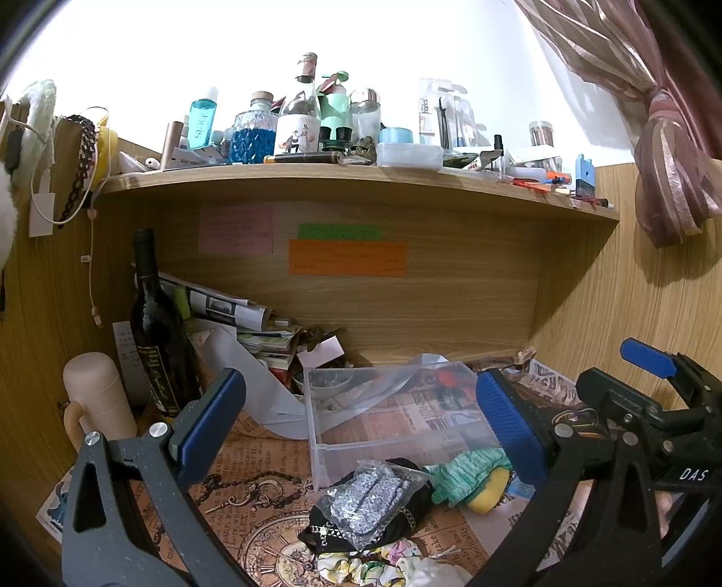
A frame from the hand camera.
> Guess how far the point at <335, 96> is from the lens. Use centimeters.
approximately 35 cm
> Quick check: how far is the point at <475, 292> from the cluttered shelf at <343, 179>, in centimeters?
approximately 38 cm
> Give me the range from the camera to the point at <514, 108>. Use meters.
approximately 0.45 m
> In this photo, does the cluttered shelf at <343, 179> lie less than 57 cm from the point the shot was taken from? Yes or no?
yes
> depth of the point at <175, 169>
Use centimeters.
approximately 24 cm
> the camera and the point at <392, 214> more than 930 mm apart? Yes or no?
no
